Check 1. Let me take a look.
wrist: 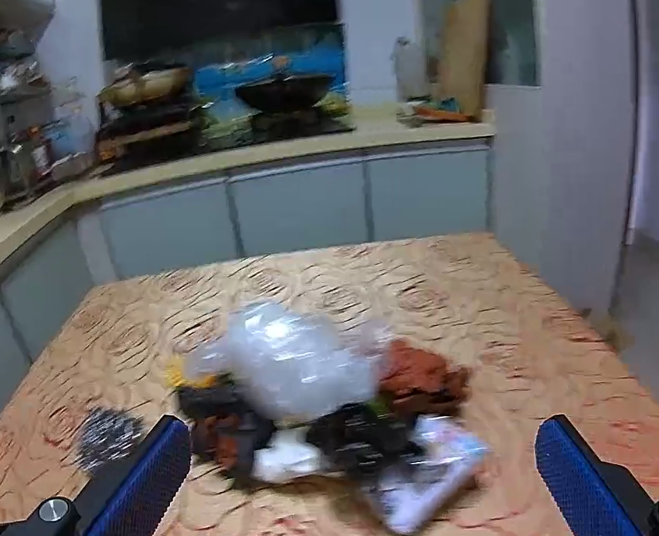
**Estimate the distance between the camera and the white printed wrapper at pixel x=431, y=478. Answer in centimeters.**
Depth: 22.4 centimeters.

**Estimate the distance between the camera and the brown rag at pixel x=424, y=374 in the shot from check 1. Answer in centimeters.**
I'd estimate 30.2 centimeters.

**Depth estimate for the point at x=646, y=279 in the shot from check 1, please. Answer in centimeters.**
Around 173.2 centimeters.

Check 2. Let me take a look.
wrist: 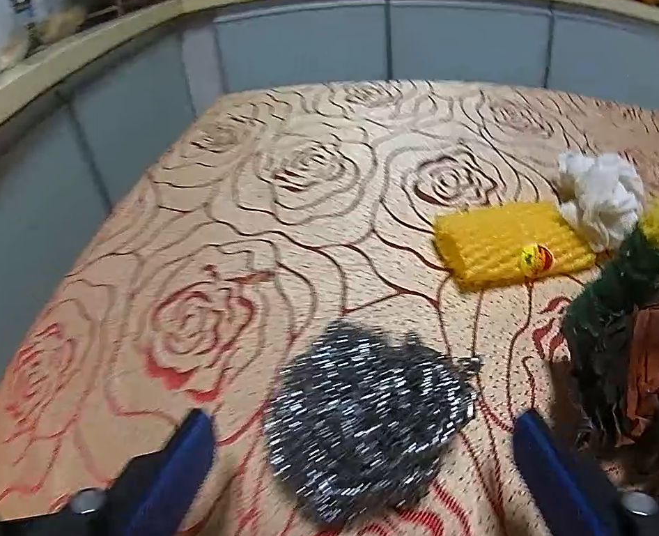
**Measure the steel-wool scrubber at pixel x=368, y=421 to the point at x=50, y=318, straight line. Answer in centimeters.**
Roughly 20.1 centimeters in a straight line.

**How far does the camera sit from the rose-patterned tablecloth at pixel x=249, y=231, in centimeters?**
It's about 24.6 centimeters away.

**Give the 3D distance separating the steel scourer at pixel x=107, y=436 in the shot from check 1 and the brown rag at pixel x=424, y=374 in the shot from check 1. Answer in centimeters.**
~24.8 centimeters

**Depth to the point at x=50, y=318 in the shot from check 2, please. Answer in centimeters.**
That's 21.1 centimeters.

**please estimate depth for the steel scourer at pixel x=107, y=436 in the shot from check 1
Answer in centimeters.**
About 28.0 centimeters from the camera.

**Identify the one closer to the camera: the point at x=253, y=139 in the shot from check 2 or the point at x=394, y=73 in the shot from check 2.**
The point at x=253, y=139 in the shot from check 2 is closer.

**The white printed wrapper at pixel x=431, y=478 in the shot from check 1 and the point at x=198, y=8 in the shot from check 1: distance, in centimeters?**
About 155.4 centimeters.

